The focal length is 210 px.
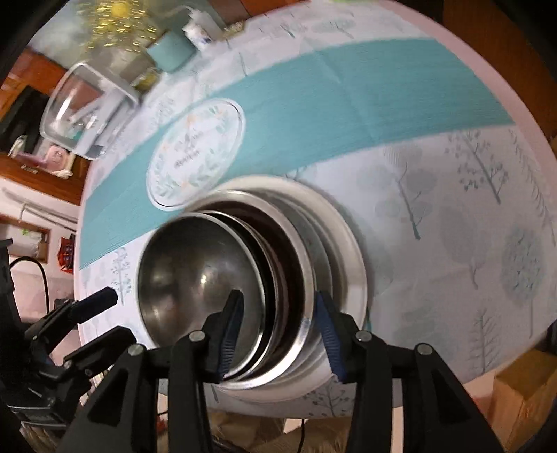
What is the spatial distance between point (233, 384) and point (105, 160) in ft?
2.19

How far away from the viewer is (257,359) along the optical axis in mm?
107

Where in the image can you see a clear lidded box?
(87,108)

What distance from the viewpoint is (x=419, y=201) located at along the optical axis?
0.531 ft

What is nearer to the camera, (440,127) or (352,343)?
(352,343)

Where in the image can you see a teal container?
(171, 52)

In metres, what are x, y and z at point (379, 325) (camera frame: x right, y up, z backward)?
(0.085, -0.072, -0.155)

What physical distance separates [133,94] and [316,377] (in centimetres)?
75.5

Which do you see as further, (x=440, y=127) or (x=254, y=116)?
(x=254, y=116)

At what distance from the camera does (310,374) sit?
0.503 ft

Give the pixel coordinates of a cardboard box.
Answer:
(522, 391)

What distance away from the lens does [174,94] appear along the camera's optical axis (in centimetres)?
35.7

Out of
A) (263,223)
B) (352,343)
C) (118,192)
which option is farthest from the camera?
(118,192)

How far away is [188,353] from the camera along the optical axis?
65mm

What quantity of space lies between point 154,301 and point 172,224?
0.214 feet

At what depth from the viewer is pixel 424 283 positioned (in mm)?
148

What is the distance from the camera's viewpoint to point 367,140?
189 millimetres

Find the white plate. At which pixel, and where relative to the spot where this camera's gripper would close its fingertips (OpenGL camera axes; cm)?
(352, 243), offset (5.7, 3.4, -3.4)

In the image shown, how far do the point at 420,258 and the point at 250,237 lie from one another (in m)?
0.14

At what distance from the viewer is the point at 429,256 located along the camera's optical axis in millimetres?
151

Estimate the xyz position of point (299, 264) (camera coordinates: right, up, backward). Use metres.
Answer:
(0.012, -0.014, -0.125)

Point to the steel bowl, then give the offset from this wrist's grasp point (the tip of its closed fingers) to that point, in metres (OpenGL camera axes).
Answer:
(195, 272), offset (-0.069, 0.010, -0.031)
